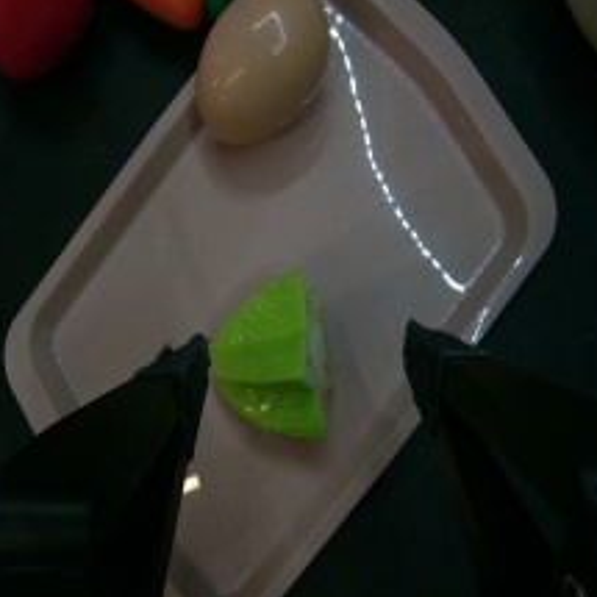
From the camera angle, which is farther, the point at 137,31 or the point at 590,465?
the point at 137,31

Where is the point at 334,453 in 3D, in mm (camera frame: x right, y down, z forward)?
(16, 51, 192)

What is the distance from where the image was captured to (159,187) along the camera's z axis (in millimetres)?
204

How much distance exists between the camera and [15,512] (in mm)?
68

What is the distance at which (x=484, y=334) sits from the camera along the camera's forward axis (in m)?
0.194

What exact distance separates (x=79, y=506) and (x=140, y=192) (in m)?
0.150

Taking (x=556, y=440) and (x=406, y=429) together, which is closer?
(x=556, y=440)

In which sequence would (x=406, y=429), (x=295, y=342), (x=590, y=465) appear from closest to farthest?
(x=590, y=465), (x=295, y=342), (x=406, y=429)

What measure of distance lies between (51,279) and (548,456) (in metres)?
0.200

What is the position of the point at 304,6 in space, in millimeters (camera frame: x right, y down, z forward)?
(2, -86, 170)

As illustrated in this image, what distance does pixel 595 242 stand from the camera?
0.643ft

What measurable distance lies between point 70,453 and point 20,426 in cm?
15.2

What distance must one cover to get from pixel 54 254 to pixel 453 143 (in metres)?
0.192

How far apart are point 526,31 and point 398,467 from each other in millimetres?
162

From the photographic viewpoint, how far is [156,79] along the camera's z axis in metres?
0.210

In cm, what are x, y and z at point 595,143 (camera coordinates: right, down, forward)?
(13.5, -5.3, 20.0)

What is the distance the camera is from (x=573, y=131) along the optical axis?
200 mm

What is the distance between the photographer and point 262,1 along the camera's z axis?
0.555ft

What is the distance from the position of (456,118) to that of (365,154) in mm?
42

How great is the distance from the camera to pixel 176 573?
19.2cm

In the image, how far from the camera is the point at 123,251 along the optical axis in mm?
203

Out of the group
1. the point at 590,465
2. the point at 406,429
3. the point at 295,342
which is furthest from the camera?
the point at 406,429

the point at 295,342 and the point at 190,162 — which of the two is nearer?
the point at 295,342
